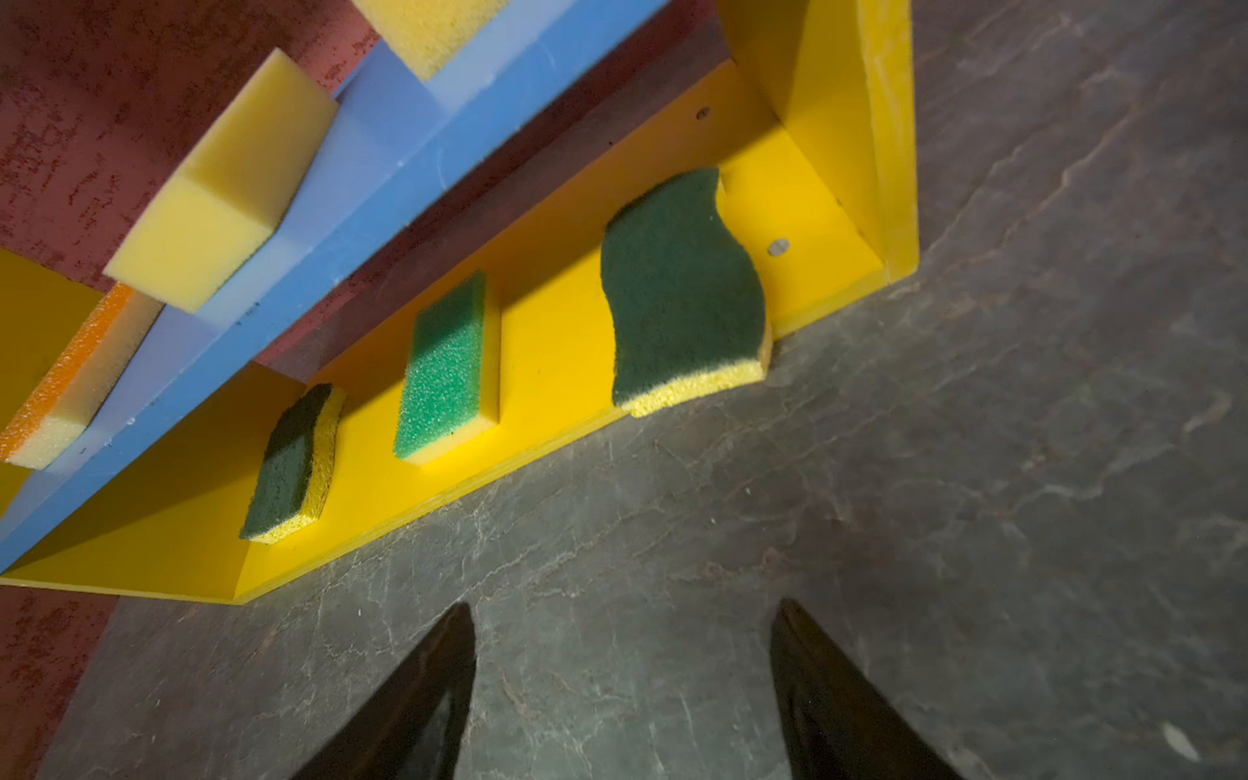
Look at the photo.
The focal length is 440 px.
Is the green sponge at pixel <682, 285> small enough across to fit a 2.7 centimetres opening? no
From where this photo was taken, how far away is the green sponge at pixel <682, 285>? Around 0.199 metres.
